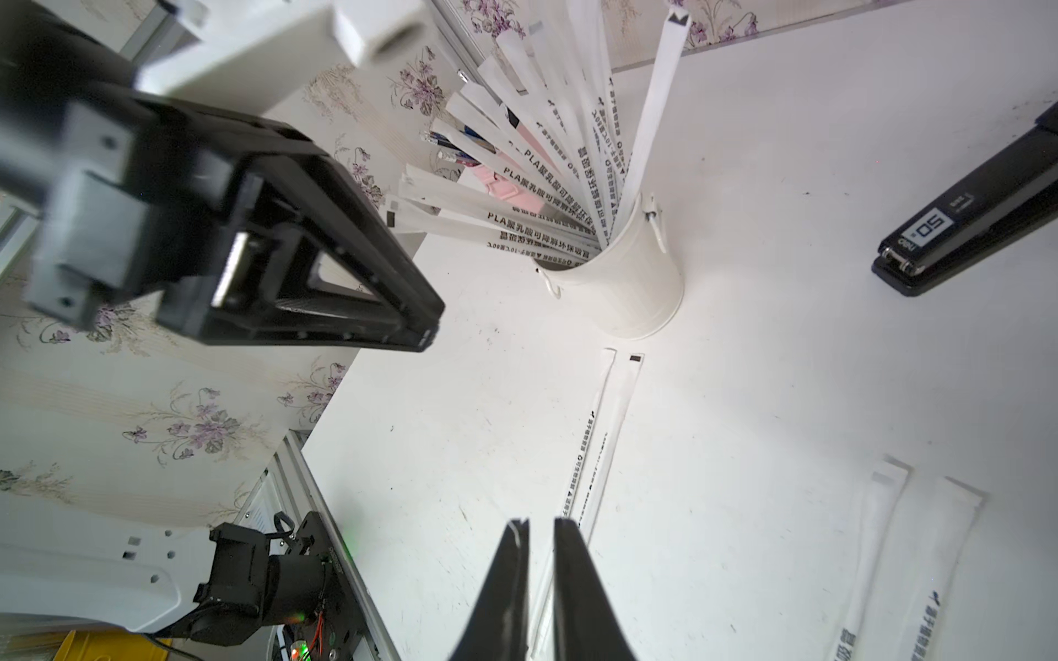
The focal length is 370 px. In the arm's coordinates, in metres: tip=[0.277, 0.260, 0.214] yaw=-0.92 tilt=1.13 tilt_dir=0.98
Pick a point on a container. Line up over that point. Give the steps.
Container: at (626, 287)
Going straight down, the gripper lands at: (716, 564)
Error right in the picture ≈ -0.009 m
Error up in the picture ≈ 0.168 m
Picture right, in the arm's axes = (cos(yaw), sin(yaw)) = (cos(-0.92), sin(-0.92)) = (0.606, -0.796)
Picture up, in the arm's axes = (-sin(yaw), cos(yaw)) = (0.796, 0.606)
Move = error right × picture right + error up × picture up = -0.009 × (0.606, -0.796) + 0.168 × (0.796, 0.606) = (0.128, 0.109) m
Target = tip + move = (0.277, 0.260) + (0.128, 0.109) = (0.405, 0.369) m
Distance to move = √(0.128² + 0.109²) = 0.168 m
Already lined up (within 0.02 m)? 0.168 ≥ 0.02, so no
